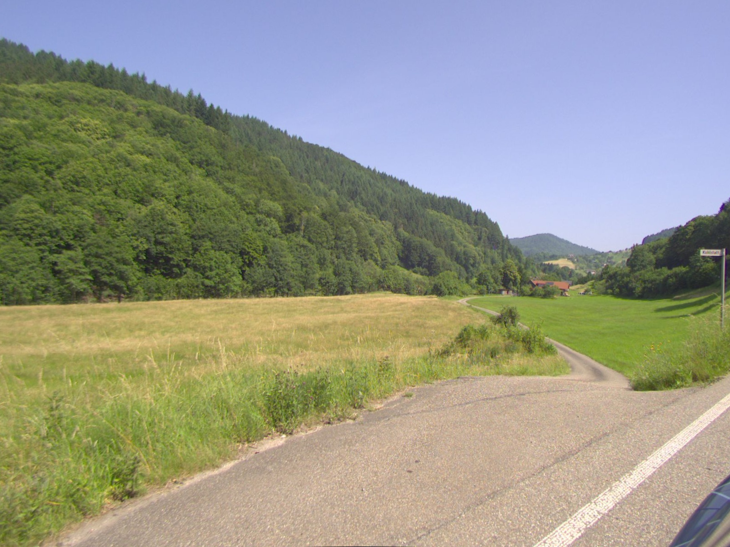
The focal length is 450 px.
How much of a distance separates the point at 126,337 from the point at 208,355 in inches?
765

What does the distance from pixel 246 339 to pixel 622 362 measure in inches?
1422

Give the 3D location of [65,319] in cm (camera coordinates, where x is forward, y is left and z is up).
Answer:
(6762, 4491, -658)

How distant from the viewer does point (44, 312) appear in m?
69.5

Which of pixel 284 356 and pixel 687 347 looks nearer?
pixel 687 347

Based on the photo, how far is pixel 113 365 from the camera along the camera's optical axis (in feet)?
120

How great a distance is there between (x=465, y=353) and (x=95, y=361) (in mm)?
28535

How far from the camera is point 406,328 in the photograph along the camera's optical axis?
234 feet

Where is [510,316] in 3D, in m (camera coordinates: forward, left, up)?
(75.02, -24.03, -6.80)

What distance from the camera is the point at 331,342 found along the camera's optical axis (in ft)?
178

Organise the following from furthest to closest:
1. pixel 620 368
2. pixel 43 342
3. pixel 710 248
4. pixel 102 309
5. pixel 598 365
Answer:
pixel 102 309 → pixel 43 342 → pixel 598 365 → pixel 620 368 → pixel 710 248

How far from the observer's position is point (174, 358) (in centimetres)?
4037

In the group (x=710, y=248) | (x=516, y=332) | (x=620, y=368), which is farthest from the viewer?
(x=516, y=332)

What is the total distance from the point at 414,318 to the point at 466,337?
36.7 metres

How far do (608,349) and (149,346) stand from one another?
4794cm

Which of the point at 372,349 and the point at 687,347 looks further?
the point at 372,349

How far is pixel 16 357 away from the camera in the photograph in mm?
37030

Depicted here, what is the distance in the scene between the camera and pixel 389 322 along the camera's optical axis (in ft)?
241

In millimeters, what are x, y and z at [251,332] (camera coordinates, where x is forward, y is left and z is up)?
(57251, 14405, -7130)

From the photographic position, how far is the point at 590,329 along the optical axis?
74.3m

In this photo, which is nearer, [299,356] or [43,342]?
[299,356]

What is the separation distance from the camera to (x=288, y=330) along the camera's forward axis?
198 ft

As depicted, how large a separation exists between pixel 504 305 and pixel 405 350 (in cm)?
3036
